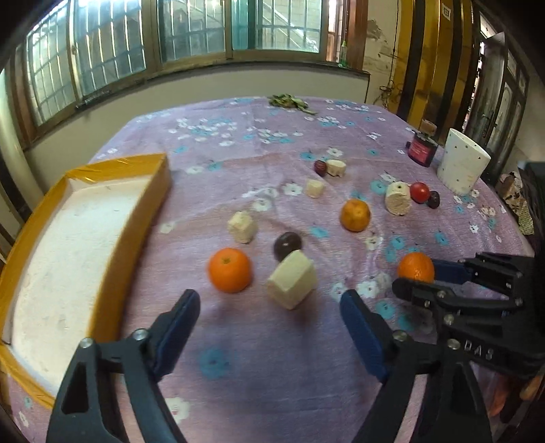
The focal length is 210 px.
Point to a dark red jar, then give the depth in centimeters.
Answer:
(421,149), 29.9 centimeters

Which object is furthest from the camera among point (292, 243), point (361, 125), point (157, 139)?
point (361, 125)

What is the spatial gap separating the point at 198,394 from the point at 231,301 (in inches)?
3.05

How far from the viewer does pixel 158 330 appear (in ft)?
0.23

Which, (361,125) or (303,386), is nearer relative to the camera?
(303,386)

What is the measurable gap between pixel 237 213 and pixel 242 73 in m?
1.15

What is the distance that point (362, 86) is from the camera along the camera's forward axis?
104.4 cm

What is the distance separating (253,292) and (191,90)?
1249 mm

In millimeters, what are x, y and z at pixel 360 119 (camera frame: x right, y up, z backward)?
(241, 303, -454)

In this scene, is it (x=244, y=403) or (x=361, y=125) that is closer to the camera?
(x=244, y=403)

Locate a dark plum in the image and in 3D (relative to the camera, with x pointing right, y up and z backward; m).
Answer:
(288,243), at (0.016, -0.007, -0.170)

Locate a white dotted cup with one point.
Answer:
(462, 165)

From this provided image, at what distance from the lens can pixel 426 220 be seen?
217 mm

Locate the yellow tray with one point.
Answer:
(112, 238)

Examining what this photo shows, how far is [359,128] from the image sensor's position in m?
0.40

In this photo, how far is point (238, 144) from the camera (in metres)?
0.32

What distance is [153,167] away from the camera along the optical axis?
0.25 metres

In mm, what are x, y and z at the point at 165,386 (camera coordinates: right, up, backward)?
(-74, -109, -107)

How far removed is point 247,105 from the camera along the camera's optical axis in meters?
0.49

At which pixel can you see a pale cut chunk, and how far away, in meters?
(291, 279), 0.140 meters

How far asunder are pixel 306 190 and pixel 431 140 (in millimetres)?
308

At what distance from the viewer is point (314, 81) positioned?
101.2 cm
